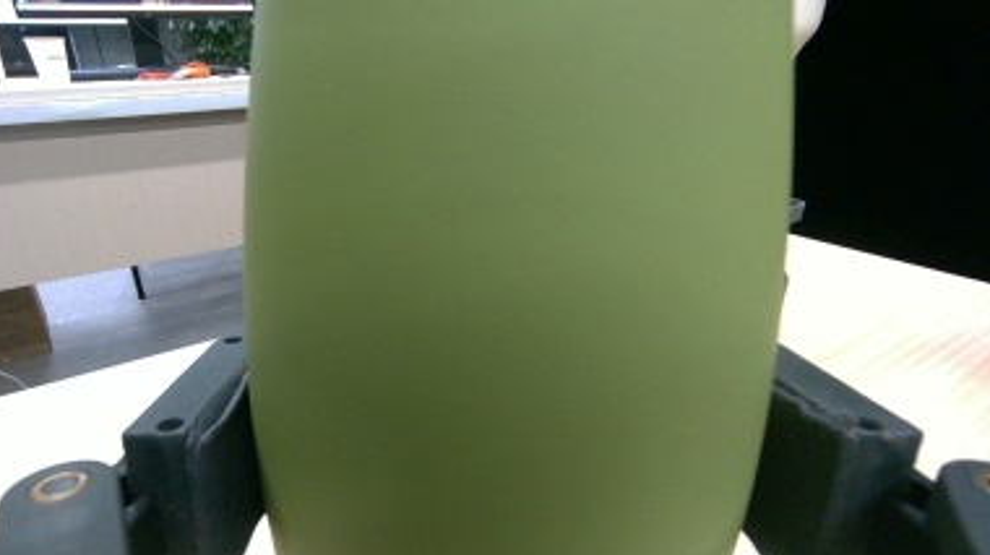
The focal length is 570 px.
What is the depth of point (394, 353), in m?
0.057
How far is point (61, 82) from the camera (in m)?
1.222
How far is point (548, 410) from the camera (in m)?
0.057
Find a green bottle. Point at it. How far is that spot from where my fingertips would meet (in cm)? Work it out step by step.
Where the fingertips would meet: pixel (488, 350), depth ≈ 11.4 cm
Green bottle: pixel (519, 199), depth ≈ 5.1 cm
Ahead = object depth − fingertip depth = 5.1 − 11.4 = -6.3 cm
Right of the fingertips ≈ -0.2 cm
Down from the fingertips ≈ -1.8 cm
Total distance = √(ahead² + right² + down²) = √((-6.3)² + (-0.2)² + (-1.8)²) = 6.6 cm
